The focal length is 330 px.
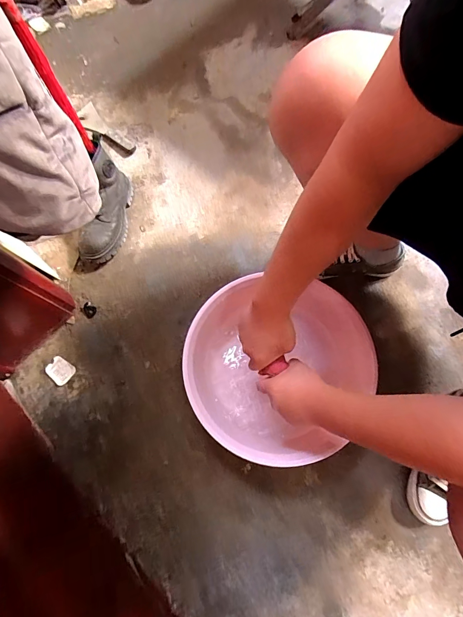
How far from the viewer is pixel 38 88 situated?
12.08 inches

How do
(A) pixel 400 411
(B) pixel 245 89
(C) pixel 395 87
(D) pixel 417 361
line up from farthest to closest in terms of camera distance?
(B) pixel 245 89 → (D) pixel 417 361 → (A) pixel 400 411 → (C) pixel 395 87

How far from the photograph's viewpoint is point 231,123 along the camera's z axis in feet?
3.05

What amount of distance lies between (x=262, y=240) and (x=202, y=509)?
621 mm

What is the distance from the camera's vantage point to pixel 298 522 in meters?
0.65

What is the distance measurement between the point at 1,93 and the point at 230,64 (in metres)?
0.93

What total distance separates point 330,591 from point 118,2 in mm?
1625

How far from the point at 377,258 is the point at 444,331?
0.24 meters

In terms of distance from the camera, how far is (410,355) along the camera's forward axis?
0.76 meters

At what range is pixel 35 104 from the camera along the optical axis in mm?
310

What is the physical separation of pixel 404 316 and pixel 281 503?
1.639 feet

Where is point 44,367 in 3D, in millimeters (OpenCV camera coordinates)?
(-428, 134, 751)

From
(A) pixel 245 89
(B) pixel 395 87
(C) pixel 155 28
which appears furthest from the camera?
(C) pixel 155 28

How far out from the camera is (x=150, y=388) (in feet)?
2.42

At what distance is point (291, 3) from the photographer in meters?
1.07

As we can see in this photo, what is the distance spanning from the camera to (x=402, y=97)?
27.9 centimetres

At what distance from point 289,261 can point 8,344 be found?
2.106ft

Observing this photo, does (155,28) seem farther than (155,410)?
Yes

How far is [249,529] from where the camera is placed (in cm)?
65.7

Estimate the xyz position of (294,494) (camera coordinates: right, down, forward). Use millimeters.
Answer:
(128, 378, 665)

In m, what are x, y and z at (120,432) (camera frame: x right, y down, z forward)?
(-0.242, 0.271, 0.712)

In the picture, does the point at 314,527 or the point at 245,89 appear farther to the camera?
the point at 245,89

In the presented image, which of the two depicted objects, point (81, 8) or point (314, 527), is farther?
point (81, 8)
